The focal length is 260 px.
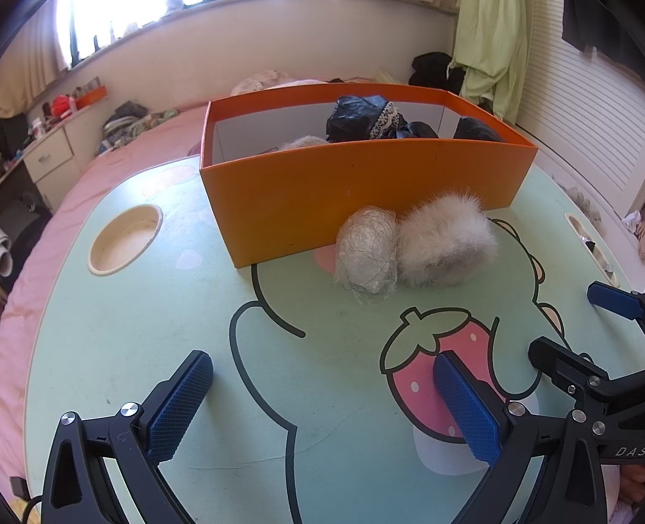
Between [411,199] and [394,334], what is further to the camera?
[411,199]

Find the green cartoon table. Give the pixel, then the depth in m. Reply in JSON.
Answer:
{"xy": [155, 312], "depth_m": 0.126}

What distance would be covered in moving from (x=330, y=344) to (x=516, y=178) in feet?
0.61

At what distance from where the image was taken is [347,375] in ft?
0.35

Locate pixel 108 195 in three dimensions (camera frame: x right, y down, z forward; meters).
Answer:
(-0.241, -0.080, 0.214)

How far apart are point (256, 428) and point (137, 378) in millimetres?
70

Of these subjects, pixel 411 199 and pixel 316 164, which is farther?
pixel 411 199

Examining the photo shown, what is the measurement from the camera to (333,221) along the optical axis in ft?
0.46

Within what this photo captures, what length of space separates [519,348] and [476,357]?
3.3 cm

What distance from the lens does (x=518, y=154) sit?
136mm

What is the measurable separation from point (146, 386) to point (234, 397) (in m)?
0.05

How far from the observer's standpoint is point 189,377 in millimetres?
83

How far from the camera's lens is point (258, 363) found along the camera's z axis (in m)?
0.11

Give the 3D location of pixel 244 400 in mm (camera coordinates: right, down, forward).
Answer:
(-34, 60, 99)

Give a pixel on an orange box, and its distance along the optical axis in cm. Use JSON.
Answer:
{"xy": [358, 193], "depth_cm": 12.8}

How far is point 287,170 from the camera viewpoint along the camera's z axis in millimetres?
106

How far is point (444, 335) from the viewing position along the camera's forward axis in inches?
4.66

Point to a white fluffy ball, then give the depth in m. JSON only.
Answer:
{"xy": [447, 244], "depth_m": 0.117}

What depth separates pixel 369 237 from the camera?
0.392 ft

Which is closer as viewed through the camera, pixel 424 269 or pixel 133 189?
pixel 424 269

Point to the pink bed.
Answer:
[11,312]
